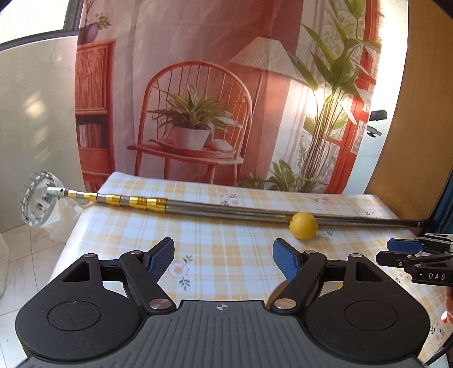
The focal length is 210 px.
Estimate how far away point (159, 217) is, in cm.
40.7
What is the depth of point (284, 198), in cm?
54.7
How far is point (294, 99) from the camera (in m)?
0.692
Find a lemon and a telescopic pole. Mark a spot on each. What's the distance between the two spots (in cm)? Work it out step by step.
Lemon: at (303, 225), depth ≈ 38.8 cm
Telescopic pole: at (226, 208), depth ≈ 42.6 cm
Difference across the image ≈ 15.2 cm
Depth difference = 42.6 - 38.8 = 3.8 cm
Straight-line distance = √(difference across the image² + depth difference²) = √(15.2² + 3.8²) = 15.7 cm
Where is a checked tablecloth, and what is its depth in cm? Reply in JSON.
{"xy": [226, 226], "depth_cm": 41.6}
